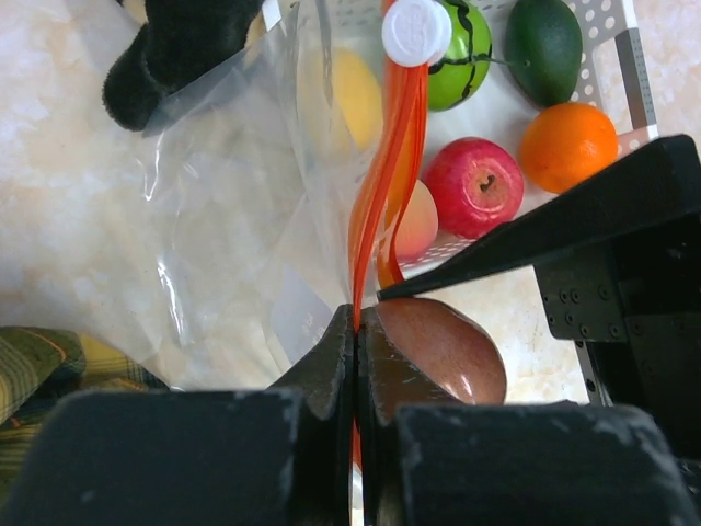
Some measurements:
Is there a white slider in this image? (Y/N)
Y
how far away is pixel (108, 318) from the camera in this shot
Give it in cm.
31.4 centimeters
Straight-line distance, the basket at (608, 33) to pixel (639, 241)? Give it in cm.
29.5 centimeters
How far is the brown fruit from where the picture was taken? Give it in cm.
15.9 centimeters
